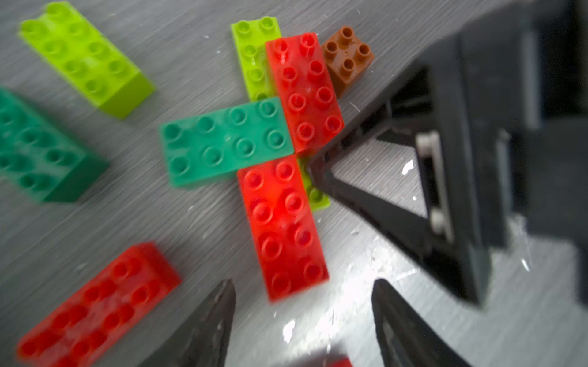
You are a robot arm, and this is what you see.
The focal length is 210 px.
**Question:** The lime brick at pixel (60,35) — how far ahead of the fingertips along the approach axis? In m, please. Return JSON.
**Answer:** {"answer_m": 0.077}

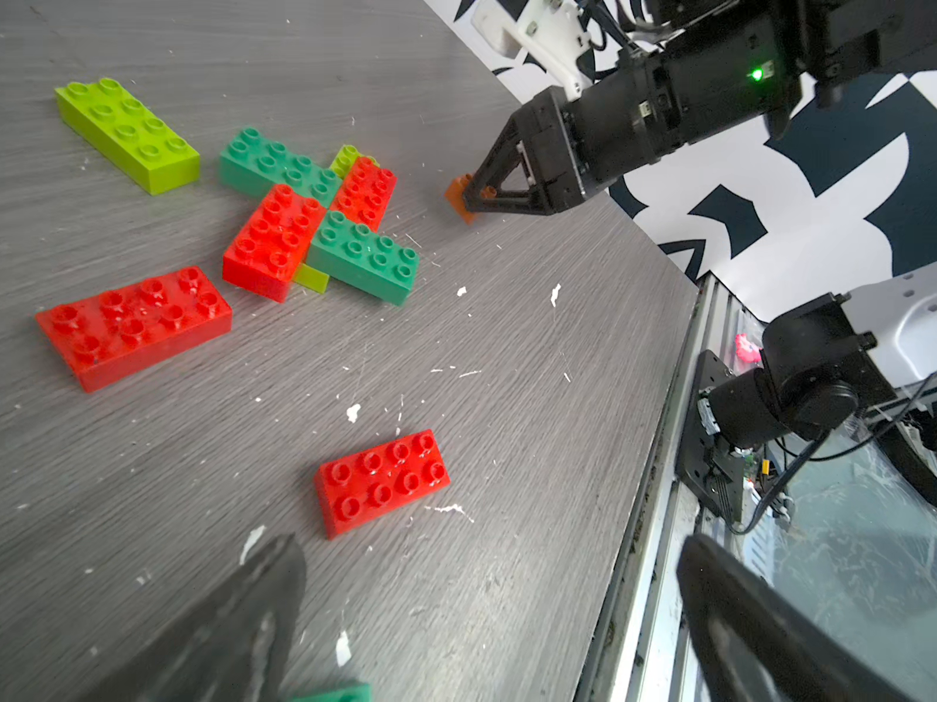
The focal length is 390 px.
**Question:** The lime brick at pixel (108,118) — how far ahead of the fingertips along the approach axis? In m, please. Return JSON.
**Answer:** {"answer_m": 0.189}

